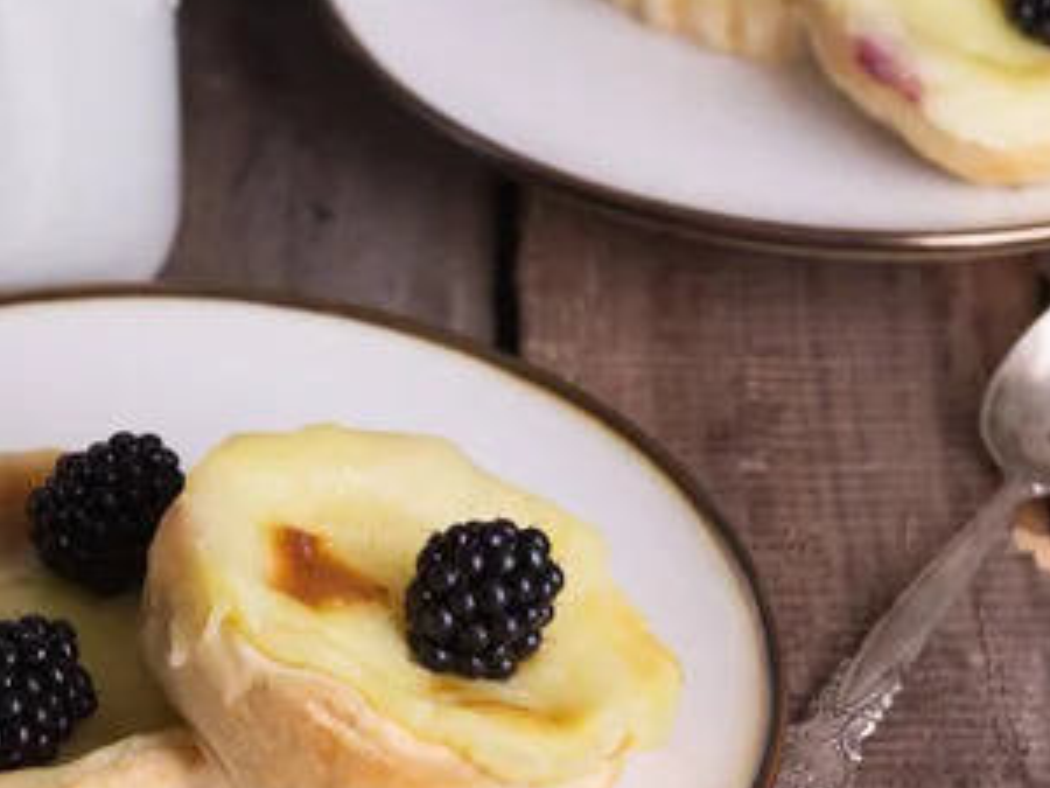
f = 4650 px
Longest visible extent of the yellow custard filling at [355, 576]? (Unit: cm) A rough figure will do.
Approximately 8 cm

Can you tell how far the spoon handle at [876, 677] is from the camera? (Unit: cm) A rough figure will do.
Approximately 74 cm

